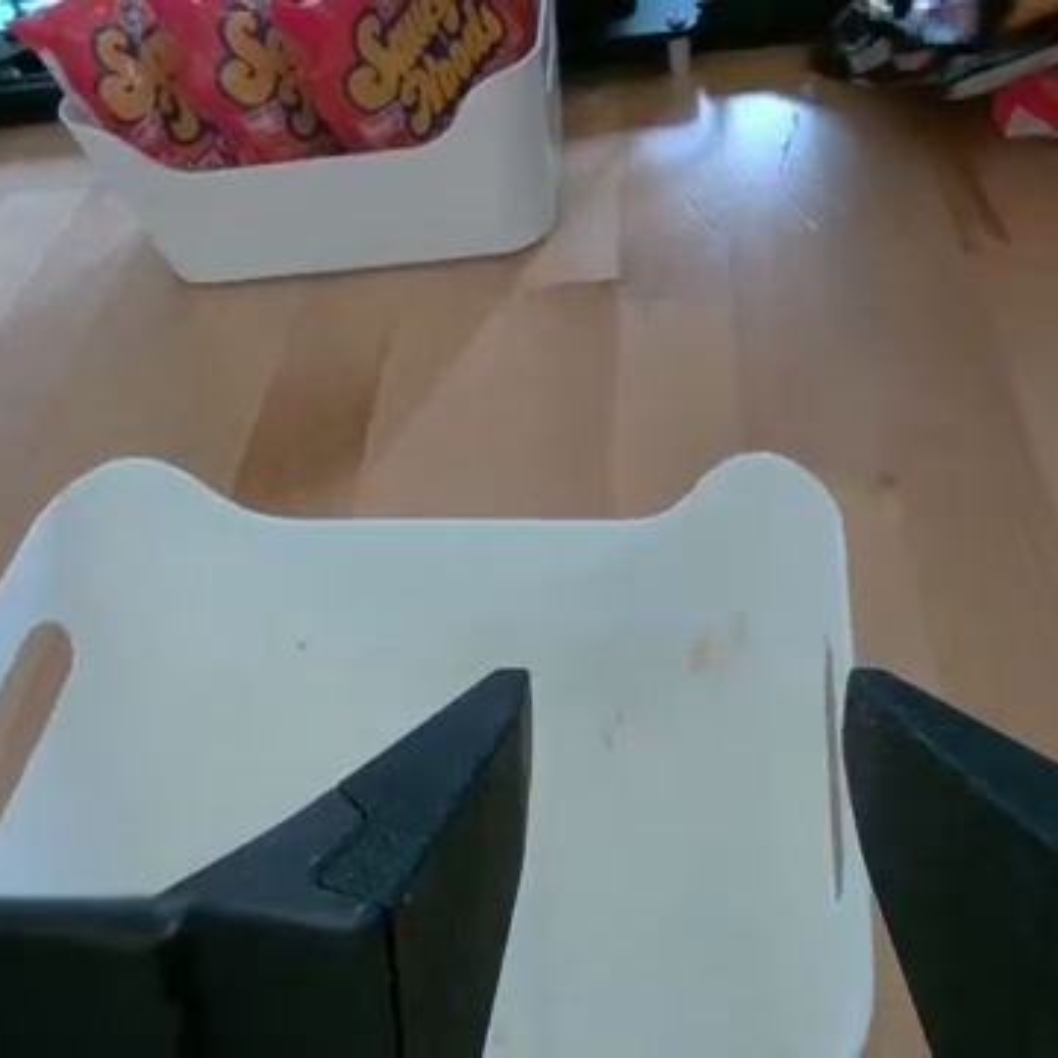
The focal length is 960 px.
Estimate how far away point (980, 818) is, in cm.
7.4
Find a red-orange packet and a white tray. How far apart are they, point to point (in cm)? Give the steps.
Red-orange packet: pixel (239, 74), depth ~ 35.6 cm
White tray: pixel (277, 633), depth ~ 29.0 cm
Offset across the image ~ 20.7 cm
Depth offset = 35.6 - 29.0 = 6.6 cm
Total distance = sqrt(offset across the image**2 + depth offset**2) = sqrt(20.7**2 + 6.6**2) = 21.7 cm
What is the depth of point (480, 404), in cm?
36.0
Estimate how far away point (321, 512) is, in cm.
33.5
